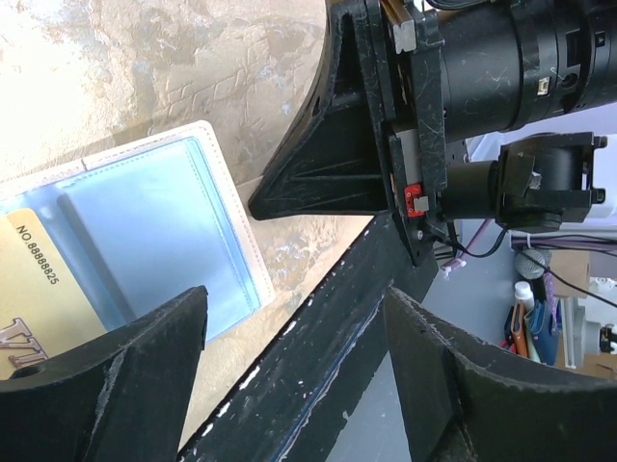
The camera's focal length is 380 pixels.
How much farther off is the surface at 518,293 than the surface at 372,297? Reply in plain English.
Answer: 36.8 centimeters behind.
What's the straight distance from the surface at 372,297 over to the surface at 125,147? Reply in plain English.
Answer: I'd say 23.5 centimeters.
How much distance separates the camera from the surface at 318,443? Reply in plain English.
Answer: The depth is 27.7 centimeters.
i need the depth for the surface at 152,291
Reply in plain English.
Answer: Close to 17.3 centimeters.
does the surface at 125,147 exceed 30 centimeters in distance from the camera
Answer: Nope
